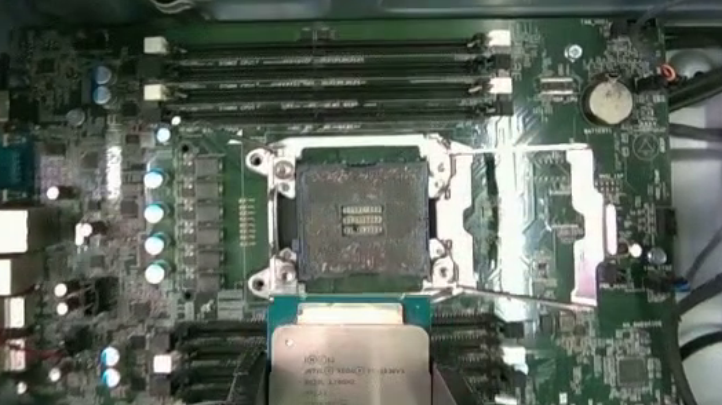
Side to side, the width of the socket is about 6.1 centimeters.
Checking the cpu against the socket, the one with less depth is the cpu.
